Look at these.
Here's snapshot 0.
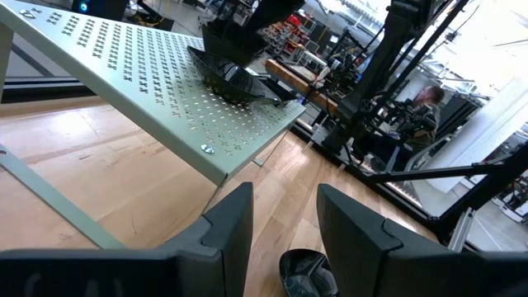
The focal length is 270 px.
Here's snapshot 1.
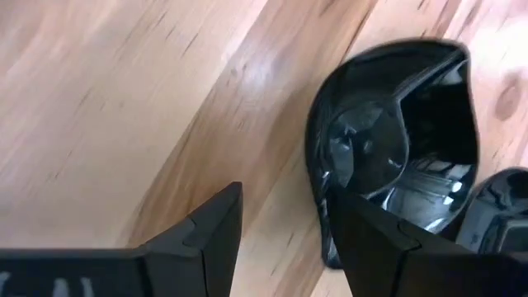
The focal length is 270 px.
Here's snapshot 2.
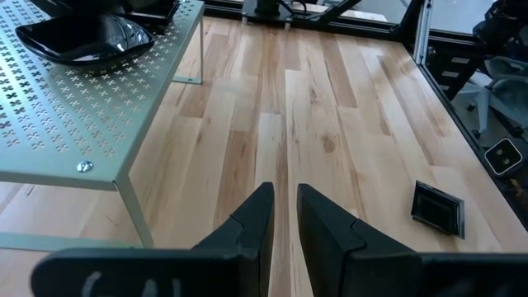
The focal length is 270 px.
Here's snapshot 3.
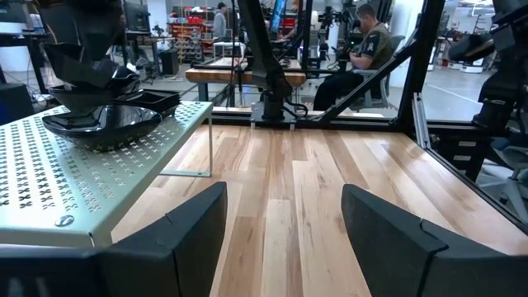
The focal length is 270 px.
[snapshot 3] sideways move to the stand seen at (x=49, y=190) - left: 17.0 centimeters
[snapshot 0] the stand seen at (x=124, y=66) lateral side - left
